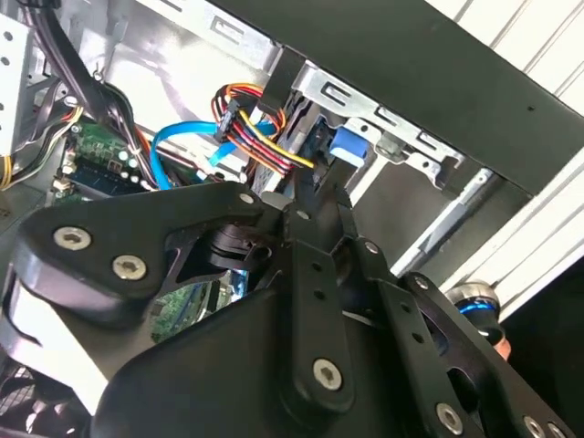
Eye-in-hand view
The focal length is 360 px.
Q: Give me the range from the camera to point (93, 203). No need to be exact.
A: 8 cm
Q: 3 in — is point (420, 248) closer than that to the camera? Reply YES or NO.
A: NO
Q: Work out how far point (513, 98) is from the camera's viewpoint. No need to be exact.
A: 14 cm
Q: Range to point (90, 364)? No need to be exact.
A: 6 cm
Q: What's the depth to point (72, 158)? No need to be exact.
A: 31 cm
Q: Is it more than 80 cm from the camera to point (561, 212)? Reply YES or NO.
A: NO
